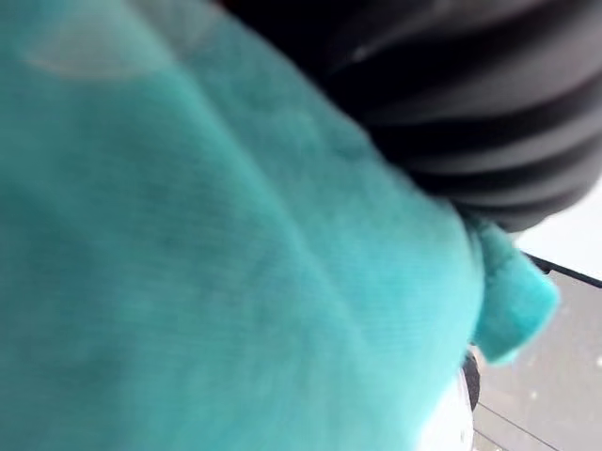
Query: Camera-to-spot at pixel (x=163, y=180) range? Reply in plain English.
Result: Along the camera's viewing axis, the spot at pixel (x=163, y=180) is 1.8 inches out.
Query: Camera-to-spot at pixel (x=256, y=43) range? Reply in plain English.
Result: Along the camera's viewing axis, the spot at pixel (x=256, y=43) is 2.1 inches out.
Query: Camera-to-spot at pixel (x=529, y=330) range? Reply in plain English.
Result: Along the camera's viewing axis, the spot at pixel (x=529, y=330) is 3.5 inches out.
